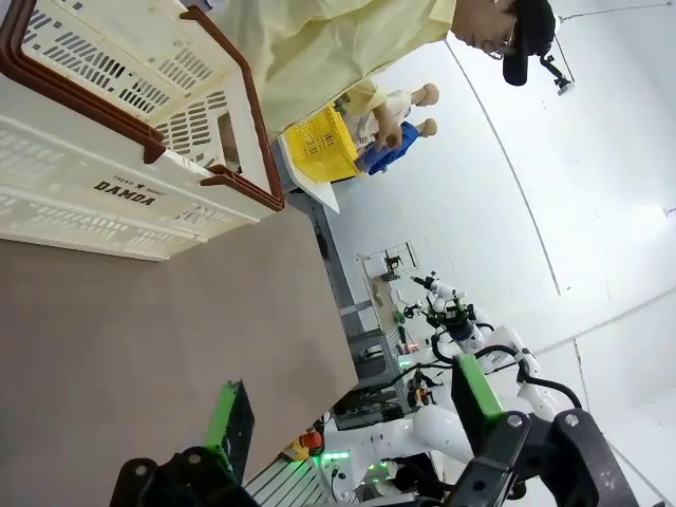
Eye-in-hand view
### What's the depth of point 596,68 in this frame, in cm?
372.0cm.

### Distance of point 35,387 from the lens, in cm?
26.1cm.

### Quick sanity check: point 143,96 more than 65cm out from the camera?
No.

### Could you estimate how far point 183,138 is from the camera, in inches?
20.6in.

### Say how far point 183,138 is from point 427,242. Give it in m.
4.484m.

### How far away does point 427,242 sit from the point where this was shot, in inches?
189.3in.

